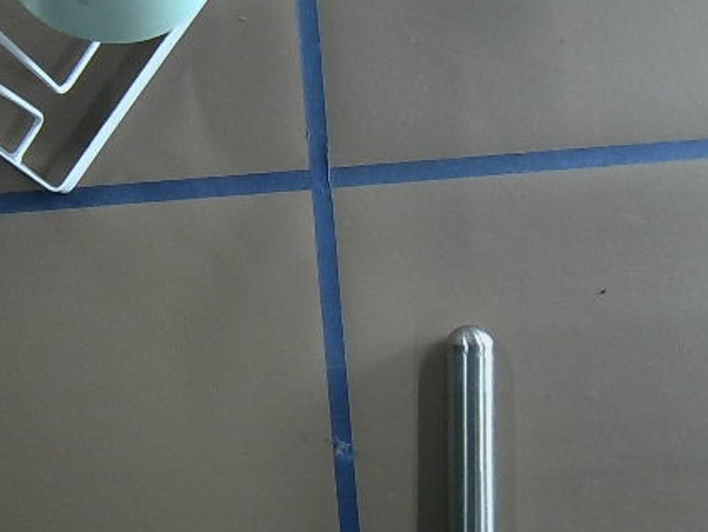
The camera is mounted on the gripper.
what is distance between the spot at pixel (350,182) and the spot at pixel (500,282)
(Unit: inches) 3.5 in
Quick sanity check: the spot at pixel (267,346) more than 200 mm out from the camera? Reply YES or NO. YES
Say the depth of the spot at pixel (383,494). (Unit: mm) That's 381 mm.
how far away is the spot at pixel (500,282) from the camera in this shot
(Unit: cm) 38.5 cm.
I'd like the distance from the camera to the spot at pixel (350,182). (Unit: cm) Maybe 37.9 cm.
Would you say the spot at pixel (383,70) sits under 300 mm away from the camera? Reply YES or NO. NO
